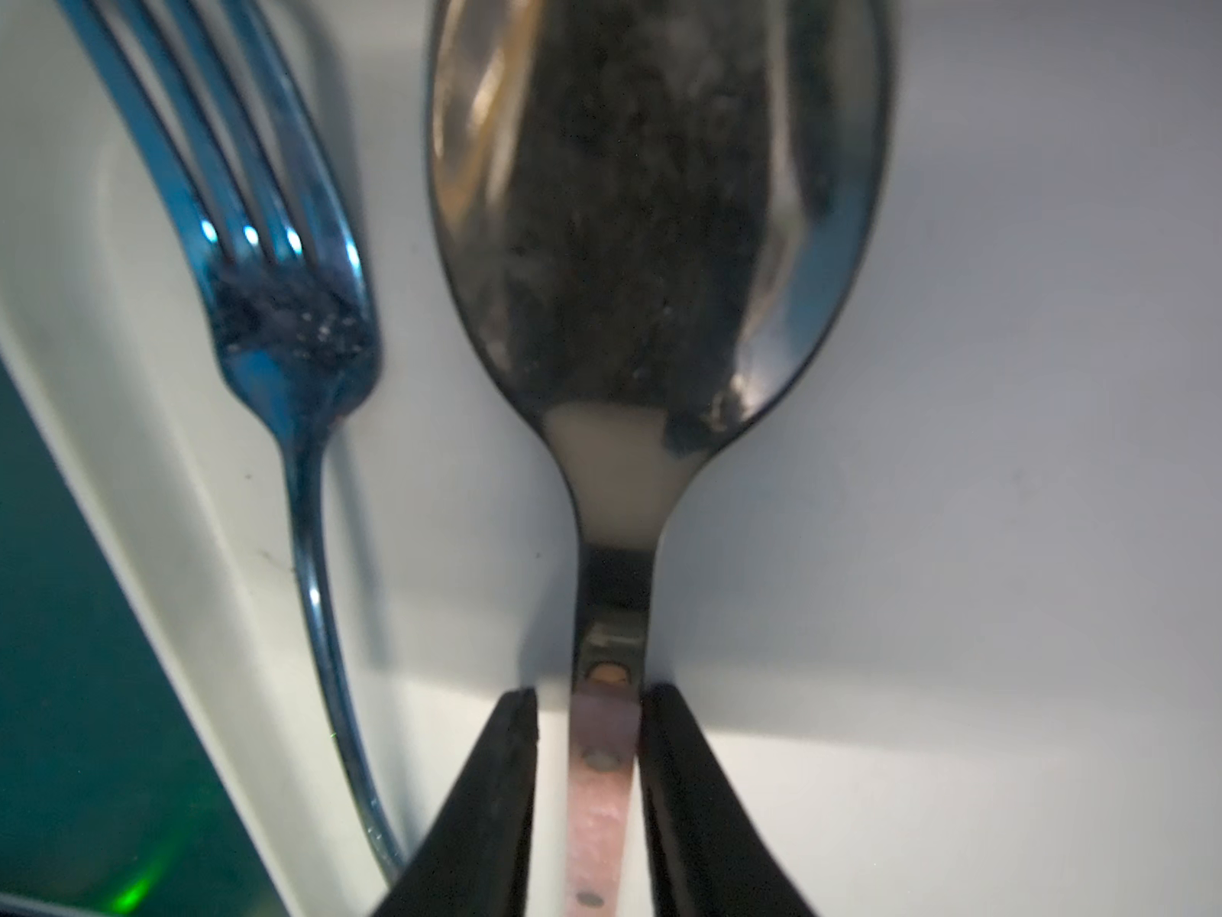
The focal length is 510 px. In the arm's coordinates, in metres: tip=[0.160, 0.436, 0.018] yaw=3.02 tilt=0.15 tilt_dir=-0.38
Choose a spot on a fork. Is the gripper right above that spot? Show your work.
Fork: at (274, 265)
Spot straight below the gripper: (600, 745)
Offset right in the picture ≈ -0.045 m
Offset up in the picture ≈ 0.077 m
Picture right, in the arm's axes = (cos(yaw), sin(yaw)) = (cos(3.02), sin(3.02)) = (-0.993, 0.121)
Picture up, in the arm's axes = (-sin(yaw), cos(yaw)) = (-0.121, -0.993)
Move = offset right * picture right + offset up * picture up = -0.045 * (-0.993, 0.121) + 0.077 * (-0.121, -0.993) = (0.035, -0.082) m
New position = tip + move = (0.160, 0.436) + (0.035, -0.082) = (0.195, 0.354) m
Distance to move = sqrt(0.035^2 + (-0.082)^2) = 0.089 m
Lined up (within 0.02 m)? 0.089 >= 0.02, so no
